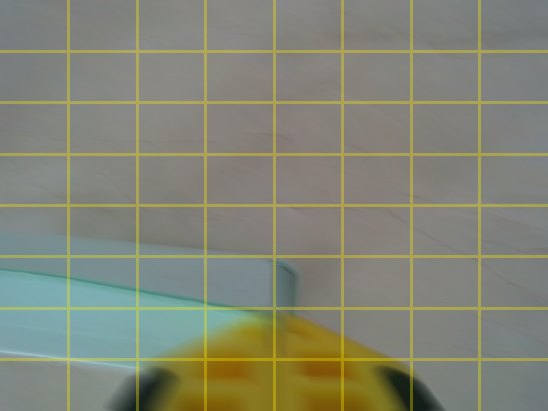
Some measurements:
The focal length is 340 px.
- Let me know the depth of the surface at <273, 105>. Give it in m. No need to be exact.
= 0.23
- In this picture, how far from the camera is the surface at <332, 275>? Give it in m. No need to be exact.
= 0.21
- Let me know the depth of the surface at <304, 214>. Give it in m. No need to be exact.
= 0.22
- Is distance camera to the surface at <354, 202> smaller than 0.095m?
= No
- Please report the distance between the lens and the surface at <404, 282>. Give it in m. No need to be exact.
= 0.20
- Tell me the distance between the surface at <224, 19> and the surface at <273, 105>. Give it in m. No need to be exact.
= 0.08
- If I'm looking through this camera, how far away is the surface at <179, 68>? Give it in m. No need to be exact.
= 0.25
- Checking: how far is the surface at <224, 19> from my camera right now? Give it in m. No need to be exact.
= 0.25
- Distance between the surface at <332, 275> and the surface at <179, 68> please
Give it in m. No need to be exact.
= 0.18
